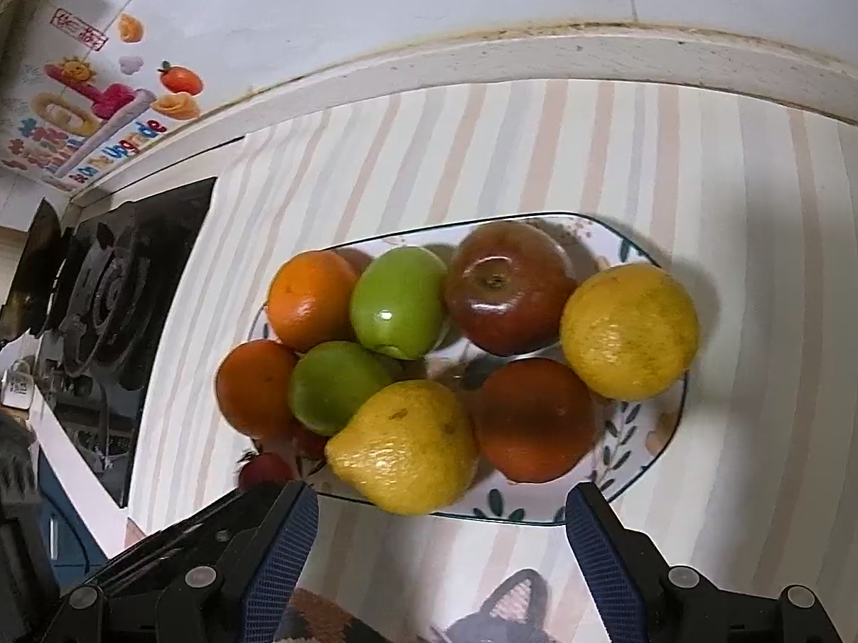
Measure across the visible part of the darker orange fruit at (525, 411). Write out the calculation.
Physical span ≈ 5.2 cm
Edges: (491, 375), (575, 465)
Apparent span = sqrt((575 - 491)^2 + (465 - 375)^2) = 123 px
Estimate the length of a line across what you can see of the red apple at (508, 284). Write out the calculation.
Physical span ≈ 6.1 cm
Edges: (484, 351), (531, 225)
Apparent span = sqrt((531 - 484)^2 + (351 - 225)^2) = 134 px
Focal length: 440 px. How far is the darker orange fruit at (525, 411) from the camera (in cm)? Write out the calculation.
Depth = focal length * physical span / apparent span = 440 * 5.2 / 123 = 18.6 cm
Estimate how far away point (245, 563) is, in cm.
8.1
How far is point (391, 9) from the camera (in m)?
0.238
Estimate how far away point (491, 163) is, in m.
0.272
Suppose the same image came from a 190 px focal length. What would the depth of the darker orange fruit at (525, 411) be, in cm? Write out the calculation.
Depth = focal length * physical span / apparent span = 190 * 5.2 / 123 = 8.0 cm
